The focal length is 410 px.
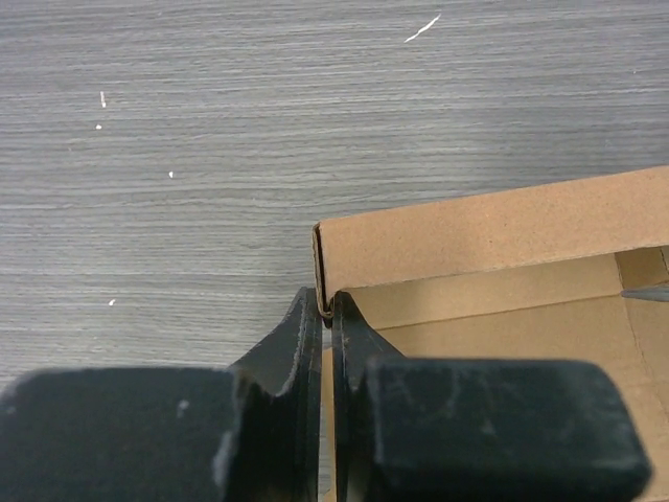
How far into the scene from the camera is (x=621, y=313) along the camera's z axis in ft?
0.62

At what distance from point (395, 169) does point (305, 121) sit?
0.06 m

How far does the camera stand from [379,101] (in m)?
0.22

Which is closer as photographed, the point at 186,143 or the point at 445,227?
the point at 445,227

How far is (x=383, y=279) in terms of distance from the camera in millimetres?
109

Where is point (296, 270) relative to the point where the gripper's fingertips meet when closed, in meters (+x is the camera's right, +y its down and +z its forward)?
(-0.016, -0.010, 0.051)

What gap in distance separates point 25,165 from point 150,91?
0.266ft

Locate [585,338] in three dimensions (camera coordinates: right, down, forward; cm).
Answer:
(11.6, 3.9, 18.8)

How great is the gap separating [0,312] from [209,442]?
24.2 centimetres

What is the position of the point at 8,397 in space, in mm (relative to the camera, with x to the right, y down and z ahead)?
(-27, 12, 33)

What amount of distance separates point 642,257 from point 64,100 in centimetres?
31.1

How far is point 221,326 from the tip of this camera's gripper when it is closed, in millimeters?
72

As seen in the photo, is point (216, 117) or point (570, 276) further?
point (216, 117)

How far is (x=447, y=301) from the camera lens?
0.20 metres

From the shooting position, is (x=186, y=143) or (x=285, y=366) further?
(x=186, y=143)

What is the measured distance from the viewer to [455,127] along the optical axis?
0.21 meters

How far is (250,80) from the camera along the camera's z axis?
0.747 ft

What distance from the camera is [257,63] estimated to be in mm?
230

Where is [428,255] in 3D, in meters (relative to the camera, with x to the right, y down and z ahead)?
(0.025, 0.001, 0.110)

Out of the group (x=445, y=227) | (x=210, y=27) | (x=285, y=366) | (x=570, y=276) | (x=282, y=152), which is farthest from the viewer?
(x=210, y=27)

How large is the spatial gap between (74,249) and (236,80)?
0.13m

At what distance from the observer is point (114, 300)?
0.672 feet

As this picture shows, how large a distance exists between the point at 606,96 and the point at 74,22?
1.009 ft

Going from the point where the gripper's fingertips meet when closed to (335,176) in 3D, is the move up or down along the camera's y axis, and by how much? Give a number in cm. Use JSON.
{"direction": "up", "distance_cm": 5.7}

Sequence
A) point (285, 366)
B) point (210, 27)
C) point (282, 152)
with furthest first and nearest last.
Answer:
point (210, 27), point (282, 152), point (285, 366)

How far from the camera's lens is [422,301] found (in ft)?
0.65

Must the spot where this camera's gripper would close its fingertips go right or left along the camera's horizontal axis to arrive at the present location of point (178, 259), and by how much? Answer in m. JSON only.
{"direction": "left", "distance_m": 0.076}
